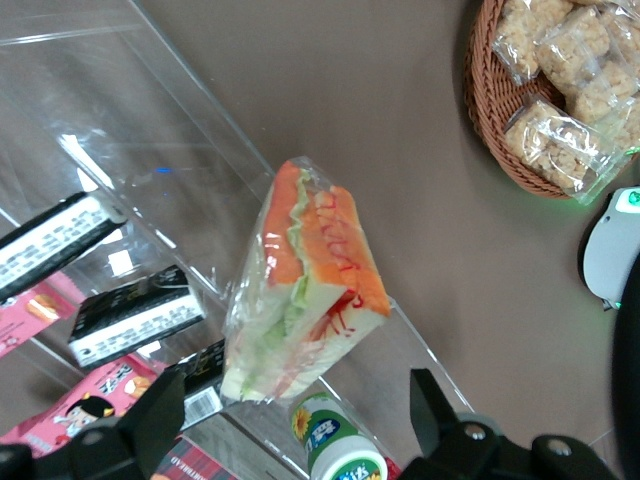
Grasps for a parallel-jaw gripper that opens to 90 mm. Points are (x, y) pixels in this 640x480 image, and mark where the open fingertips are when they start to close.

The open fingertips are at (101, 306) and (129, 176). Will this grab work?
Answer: No

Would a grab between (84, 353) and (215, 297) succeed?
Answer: No

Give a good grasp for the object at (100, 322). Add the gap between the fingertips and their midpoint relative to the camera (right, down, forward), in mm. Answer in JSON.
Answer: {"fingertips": [[110, 275], [155, 345]], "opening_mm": 56, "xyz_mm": [-125, 47, 252]}

